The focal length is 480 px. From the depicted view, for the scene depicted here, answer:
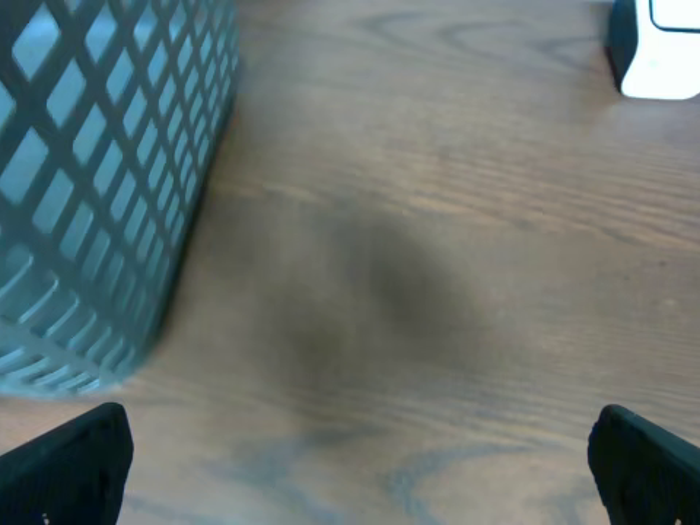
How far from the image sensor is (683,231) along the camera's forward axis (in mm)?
415

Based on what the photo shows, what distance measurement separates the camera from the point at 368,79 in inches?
19.54

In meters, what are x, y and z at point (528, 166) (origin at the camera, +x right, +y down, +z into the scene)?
(0.170, -0.091, 0.446)

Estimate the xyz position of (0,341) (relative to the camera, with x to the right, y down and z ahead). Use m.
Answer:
(-0.144, 0.033, 0.197)

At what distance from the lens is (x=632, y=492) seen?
0.081m

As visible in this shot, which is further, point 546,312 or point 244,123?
point 244,123

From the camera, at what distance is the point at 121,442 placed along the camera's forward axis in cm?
9.4

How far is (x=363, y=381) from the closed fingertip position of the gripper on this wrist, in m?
0.261

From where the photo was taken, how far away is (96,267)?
23.7cm

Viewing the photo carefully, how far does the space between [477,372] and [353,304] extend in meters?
0.108

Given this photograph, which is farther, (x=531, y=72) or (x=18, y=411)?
(x=531, y=72)

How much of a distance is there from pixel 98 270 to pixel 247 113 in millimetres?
279

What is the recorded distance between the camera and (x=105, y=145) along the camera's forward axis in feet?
0.725

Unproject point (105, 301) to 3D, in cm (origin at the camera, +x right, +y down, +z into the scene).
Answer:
(-13.0, 2.1, 25.3)

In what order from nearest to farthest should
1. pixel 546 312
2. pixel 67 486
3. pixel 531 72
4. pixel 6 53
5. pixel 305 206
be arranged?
pixel 67 486
pixel 6 53
pixel 546 312
pixel 305 206
pixel 531 72

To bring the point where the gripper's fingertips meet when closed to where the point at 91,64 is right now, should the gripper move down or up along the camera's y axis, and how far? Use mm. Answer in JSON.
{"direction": "up", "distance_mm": 116}

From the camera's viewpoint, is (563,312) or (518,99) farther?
(518,99)

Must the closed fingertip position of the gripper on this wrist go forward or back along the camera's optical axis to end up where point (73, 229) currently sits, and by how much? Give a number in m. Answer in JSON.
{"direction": "forward", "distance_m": 0.113}

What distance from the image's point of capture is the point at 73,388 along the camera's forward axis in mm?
290

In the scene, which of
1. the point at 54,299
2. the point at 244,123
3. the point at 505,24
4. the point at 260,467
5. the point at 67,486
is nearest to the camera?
the point at 67,486

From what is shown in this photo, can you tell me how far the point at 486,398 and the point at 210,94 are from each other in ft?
1.025

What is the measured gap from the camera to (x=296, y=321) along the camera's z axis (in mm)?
370

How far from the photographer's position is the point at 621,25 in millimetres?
488

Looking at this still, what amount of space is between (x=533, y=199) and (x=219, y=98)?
29.0 cm

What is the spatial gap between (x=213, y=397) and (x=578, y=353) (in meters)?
0.277

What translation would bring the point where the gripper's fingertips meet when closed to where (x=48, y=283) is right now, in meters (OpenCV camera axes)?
(-0.128, -0.025, 0.106)

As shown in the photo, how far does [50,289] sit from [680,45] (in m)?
0.552
